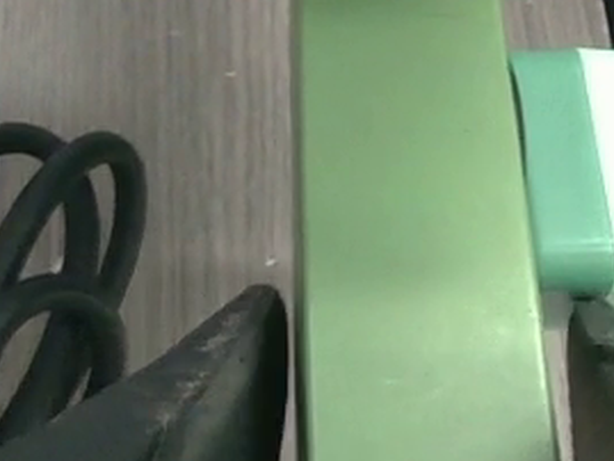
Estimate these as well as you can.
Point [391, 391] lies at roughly 10.8 centimeters from the camera.
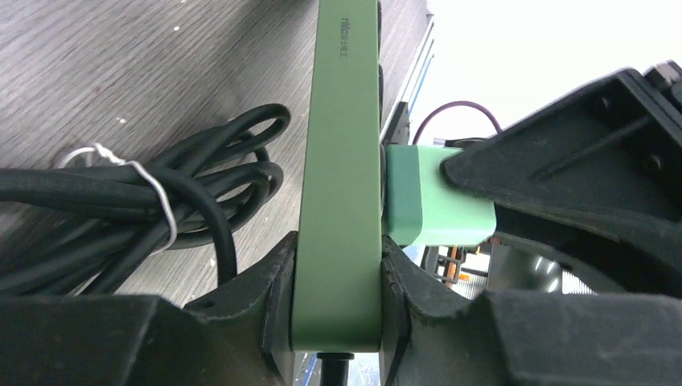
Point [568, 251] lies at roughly 16.7 centimeters from the camera.
